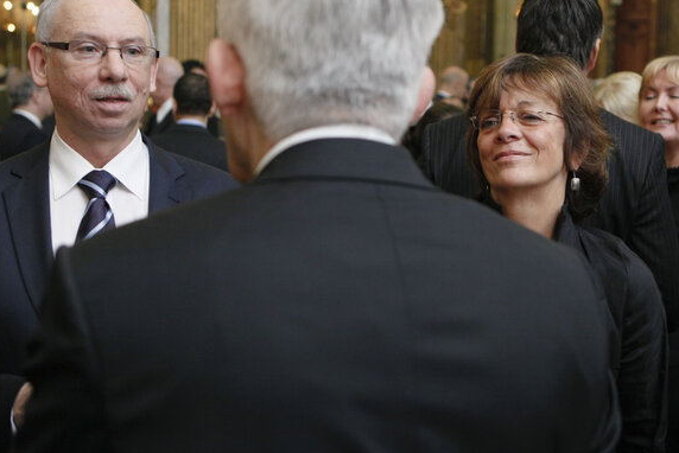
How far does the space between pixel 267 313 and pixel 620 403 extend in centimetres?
149

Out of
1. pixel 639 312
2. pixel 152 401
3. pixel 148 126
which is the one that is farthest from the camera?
pixel 148 126

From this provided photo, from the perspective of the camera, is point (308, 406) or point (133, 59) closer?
point (308, 406)

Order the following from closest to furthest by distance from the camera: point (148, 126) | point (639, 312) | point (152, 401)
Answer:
1. point (152, 401)
2. point (639, 312)
3. point (148, 126)

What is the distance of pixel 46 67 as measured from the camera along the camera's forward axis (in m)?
2.43

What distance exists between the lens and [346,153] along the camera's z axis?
1.21 m

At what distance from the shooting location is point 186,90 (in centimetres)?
574

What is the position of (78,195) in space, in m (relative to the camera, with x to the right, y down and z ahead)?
(-0.58, -0.07, 2.31)

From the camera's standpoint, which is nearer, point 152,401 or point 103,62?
point 152,401

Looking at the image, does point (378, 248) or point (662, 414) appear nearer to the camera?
point (378, 248)

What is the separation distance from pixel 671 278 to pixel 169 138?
3.24 meters

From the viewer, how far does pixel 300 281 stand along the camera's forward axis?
1.11m

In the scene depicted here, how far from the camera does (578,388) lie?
1.24 meters

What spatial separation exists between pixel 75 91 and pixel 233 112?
122cm

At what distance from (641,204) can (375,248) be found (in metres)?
1.94

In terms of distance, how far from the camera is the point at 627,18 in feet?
66.4

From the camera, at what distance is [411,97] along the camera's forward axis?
1263mm

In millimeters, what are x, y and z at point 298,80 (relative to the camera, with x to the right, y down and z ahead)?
(-47, -168, 1190)

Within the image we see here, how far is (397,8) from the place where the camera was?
1.19 meters

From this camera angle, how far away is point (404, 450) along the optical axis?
1134 mm

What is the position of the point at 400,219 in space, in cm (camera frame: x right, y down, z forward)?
(7, -1, 117)

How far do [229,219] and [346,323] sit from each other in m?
0.17

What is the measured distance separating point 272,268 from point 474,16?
1623 centimetres
